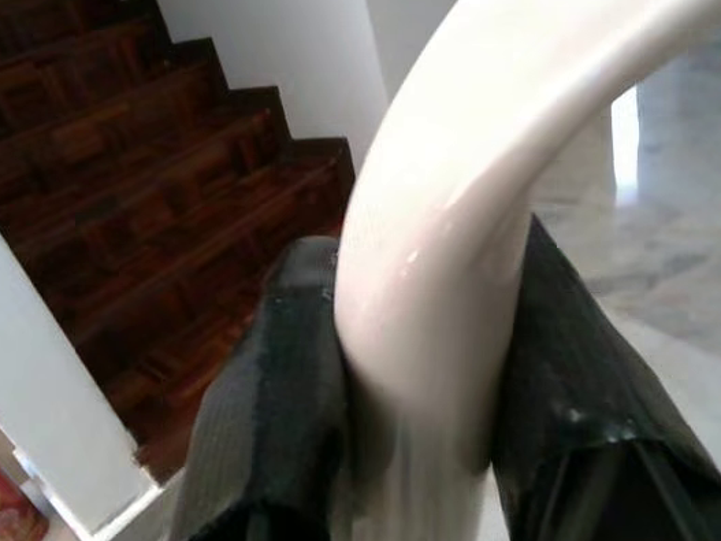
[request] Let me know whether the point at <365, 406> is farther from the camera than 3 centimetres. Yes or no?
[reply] Yes
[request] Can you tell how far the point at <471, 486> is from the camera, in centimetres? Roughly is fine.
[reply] 8 centimetres
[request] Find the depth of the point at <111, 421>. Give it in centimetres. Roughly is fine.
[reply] 88 centimetres
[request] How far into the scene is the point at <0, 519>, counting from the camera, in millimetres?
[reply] 972 millimetres
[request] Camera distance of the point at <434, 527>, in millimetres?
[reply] 79 millimetres
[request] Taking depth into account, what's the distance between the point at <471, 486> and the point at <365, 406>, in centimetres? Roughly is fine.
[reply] 2 centimetres
